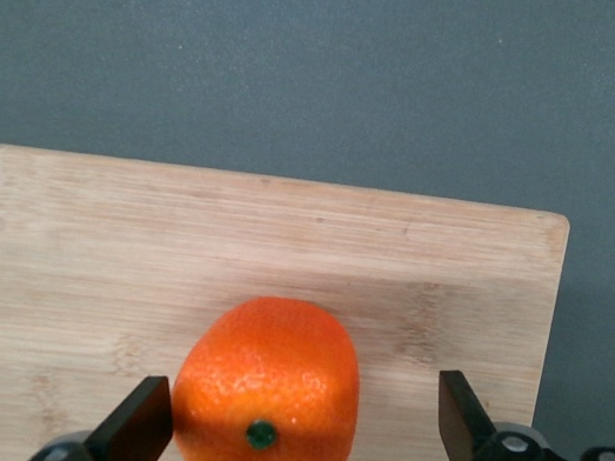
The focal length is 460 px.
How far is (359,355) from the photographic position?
19.7cm

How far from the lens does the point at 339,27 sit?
7.48 inches

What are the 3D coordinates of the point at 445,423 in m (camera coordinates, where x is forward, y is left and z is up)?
(0.141, -0.044, -0.061)

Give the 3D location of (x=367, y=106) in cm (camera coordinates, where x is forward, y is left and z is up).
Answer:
(19.4, -2.6, 5.3)

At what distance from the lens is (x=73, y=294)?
0.650ft

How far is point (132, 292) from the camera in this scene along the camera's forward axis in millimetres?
197

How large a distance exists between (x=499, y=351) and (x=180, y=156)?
0.162 meters

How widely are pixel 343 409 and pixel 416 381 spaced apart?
6.3cm

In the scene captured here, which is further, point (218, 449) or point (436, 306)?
point (436, 306)

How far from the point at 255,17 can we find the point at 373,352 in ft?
0.494

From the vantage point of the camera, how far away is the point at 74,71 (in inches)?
7.74

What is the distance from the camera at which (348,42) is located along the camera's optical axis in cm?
19.1

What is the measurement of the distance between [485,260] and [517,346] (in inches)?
1.63

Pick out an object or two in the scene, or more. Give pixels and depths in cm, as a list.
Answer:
- orange [268,395]: 13.8 cm

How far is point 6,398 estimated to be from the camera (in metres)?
0.206

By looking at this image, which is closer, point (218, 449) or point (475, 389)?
point (218, 449)

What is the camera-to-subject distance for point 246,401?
0.138 metres
